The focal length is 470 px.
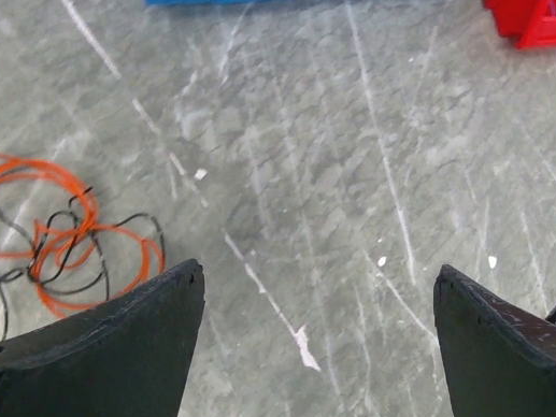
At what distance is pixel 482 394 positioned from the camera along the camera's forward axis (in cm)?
9.2

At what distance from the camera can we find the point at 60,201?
0.282 meters

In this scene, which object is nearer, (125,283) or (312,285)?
(125,283)

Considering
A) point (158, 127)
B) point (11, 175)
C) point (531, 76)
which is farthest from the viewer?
point (531, 76)

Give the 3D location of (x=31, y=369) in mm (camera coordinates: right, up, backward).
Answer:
(-35, -23, -70)

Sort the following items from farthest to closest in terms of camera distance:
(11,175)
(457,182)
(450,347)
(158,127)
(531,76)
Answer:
(531,76) → (457,182) → (158,127) → (11,175) → (450,347)

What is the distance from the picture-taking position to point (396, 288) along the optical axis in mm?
337

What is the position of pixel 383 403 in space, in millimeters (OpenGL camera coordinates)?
(75, -138, -317)

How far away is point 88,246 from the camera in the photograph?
281 mm

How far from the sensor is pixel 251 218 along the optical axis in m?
0.313

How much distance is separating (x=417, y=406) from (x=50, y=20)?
35.1 centimetres

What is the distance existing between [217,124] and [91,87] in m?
0.077

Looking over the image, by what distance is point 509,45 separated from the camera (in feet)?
1.374

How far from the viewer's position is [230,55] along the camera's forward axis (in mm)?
330

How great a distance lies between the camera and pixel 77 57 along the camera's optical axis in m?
0.299

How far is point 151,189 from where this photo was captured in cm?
29.8

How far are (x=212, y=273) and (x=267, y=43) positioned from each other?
0.169 m

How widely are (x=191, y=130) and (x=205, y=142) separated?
0.038 ft

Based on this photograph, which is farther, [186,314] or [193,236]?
[193,236]

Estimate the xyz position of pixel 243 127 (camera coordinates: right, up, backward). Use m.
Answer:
(-0.022, 0.055, -0.323)

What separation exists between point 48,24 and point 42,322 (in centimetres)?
17.6

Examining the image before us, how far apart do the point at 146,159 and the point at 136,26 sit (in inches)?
3.49

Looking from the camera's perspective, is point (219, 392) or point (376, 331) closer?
point (219, 392)
